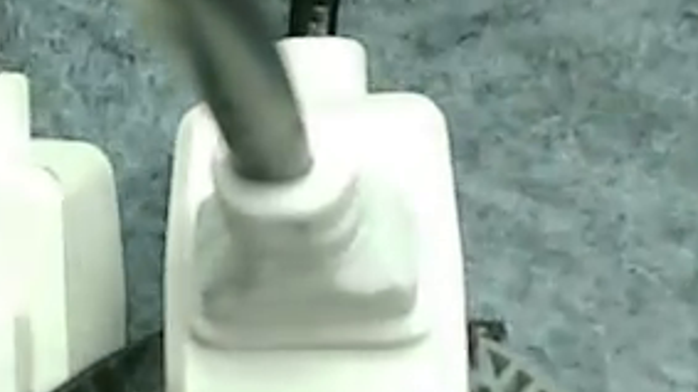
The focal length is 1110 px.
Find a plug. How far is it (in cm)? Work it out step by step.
Position in the image: (316, 292)
Endpoints: (166, 318), (464, 318)
Apparent size = 464 − 166 = 298 px
True size ≈ 2.8 cm
Distance from the camera = focal length × true size ÷ apparent size = 1110 × 2.8 ÷ 298 = 10.4 cm
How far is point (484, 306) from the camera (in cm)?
12.3
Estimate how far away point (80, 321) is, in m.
0.113
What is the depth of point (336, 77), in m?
0.108
